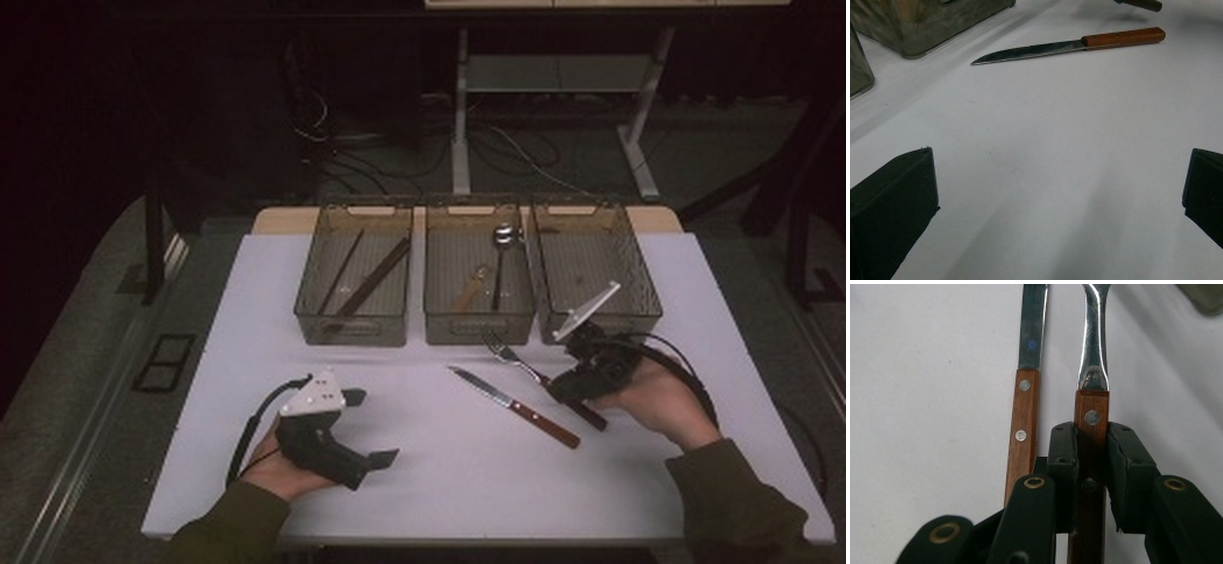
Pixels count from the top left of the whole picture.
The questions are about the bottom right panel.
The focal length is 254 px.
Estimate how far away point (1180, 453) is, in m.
0.129
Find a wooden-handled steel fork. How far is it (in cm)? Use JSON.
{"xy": [1093, 371], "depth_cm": 8.3}
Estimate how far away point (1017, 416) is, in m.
0.132
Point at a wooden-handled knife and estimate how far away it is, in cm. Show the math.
Pixel: (1022, 418)
Edge pixels: (1014, 394), (1038, 397)
Span in pixels = sqrt((1038 - 1014)^2 + (397 - 394)^2) = 24 px
Actual span ≈ 1.3 cm
Distance = focal length * actual span / span in pixels = 254 * 1.3 / 24 = 13.8 cm
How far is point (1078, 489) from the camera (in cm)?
8.5
